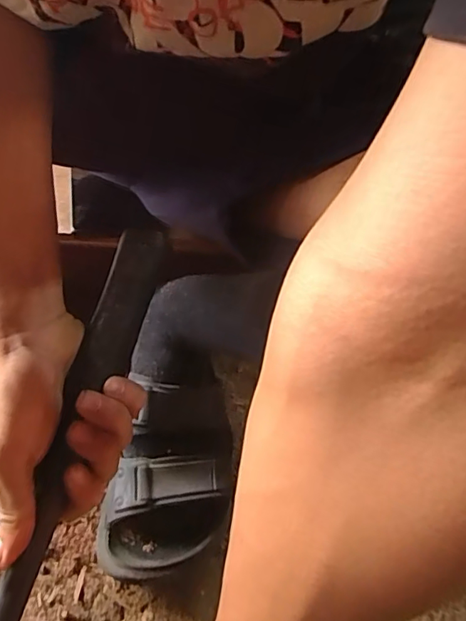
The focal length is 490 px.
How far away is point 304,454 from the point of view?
0.483ft

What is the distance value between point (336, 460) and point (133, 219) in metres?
0.384

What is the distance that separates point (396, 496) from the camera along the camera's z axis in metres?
0.132

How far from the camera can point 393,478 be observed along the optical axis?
0.131 meters

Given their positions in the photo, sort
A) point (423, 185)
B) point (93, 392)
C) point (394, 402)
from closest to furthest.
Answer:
point (423, 185) < point (394, 402) < point (93, 392)

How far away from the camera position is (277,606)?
177 millimetres

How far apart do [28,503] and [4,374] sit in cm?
6.9

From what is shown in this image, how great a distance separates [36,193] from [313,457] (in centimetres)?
22.7

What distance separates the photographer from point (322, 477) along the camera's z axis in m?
0.145

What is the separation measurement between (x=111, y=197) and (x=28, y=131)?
0.200 meters

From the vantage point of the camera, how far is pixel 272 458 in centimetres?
16.0

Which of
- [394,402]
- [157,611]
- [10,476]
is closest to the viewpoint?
[394,402]

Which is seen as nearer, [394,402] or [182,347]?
[394,402]

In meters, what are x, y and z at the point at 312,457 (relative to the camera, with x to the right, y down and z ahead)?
(0.021, 0.041, 0.146)

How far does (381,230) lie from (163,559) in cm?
35.7

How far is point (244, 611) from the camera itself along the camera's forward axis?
0.201 metres

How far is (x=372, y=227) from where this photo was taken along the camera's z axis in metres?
0.111

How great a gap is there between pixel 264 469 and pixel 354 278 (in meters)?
0.080

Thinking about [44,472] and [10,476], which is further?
[44,472]

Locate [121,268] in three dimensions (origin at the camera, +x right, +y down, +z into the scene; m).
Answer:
(-0.071, -0.026, 0.300)

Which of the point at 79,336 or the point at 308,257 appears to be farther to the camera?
the point at 79,336

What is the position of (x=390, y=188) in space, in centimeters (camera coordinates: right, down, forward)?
(3.2, -2.6, 10.7)

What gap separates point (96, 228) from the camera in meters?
0.468
